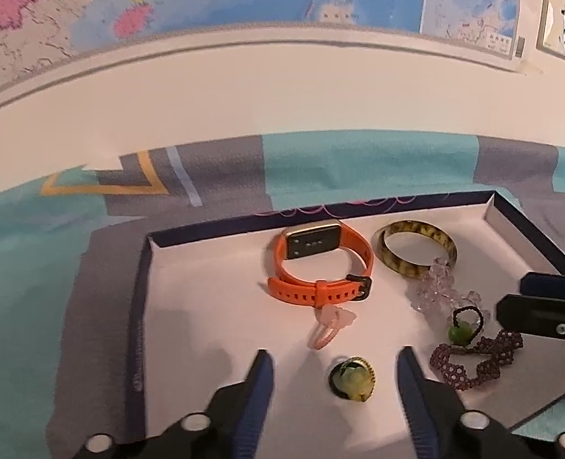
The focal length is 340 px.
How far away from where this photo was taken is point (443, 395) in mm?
78

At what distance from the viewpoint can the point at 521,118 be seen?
355 millimetres

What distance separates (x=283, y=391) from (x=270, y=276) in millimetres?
86

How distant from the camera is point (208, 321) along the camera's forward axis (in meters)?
0.197

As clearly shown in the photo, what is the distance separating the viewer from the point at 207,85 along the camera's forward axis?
0.296m

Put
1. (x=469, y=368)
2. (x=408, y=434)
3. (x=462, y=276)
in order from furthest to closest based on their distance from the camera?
1. (x=462, y=276)
2. (x=469, y=368)
3. (x=408, y=434)

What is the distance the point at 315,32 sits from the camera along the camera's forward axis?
281 millimetres

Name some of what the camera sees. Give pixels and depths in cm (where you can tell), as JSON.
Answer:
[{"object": "pink star ring", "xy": [331, 326]}, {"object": "green bead", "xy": [463, 326], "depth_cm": 17.2}, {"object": "tortoiseshell bangle", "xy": [416, 248]}, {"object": "green stone ring", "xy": [351, 381]}, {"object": "orange watch", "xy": [317, 267], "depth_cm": 23.3}, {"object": "white tray", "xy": [199, 312], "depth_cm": 20.3}]

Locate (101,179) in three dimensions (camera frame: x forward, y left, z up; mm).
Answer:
(304, 182, 54)

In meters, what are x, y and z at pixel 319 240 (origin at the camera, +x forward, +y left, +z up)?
(0.236, -0.026, -0.007)

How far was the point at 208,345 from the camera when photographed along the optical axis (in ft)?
0.603

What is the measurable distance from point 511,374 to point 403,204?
0.502ft

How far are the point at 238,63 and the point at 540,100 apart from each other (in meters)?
0.389

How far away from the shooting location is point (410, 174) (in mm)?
352

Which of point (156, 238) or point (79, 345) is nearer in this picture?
point (79, 345)

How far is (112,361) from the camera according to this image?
174 millimetres

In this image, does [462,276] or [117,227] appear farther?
[117,227]

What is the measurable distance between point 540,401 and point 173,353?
0.710 ft
